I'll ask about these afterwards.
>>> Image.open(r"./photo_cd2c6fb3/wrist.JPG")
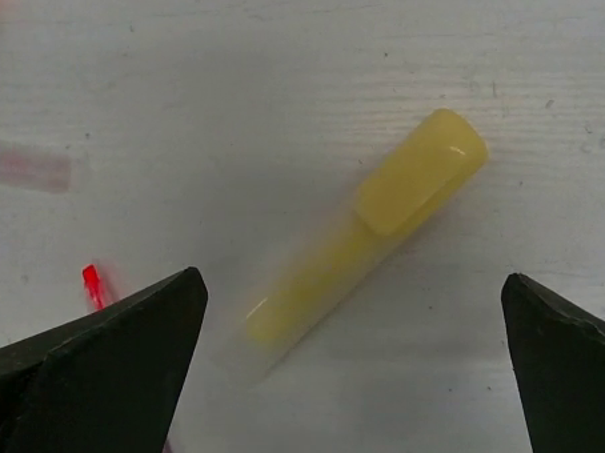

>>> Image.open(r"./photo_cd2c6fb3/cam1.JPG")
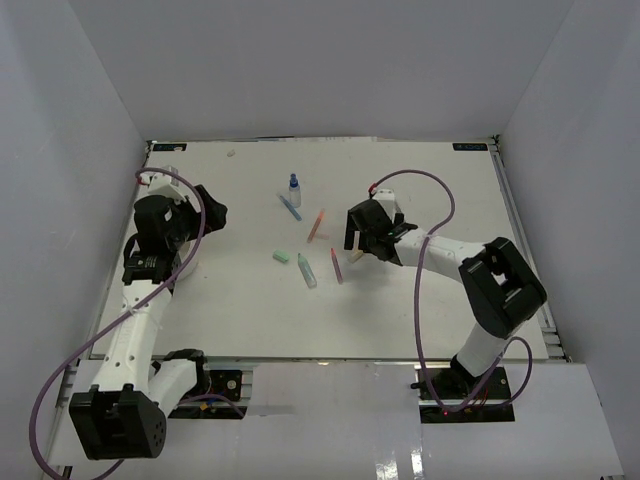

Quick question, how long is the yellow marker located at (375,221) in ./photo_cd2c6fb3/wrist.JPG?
~10.7 centimeters
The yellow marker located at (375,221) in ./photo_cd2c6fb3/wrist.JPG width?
~2.2 centimeters
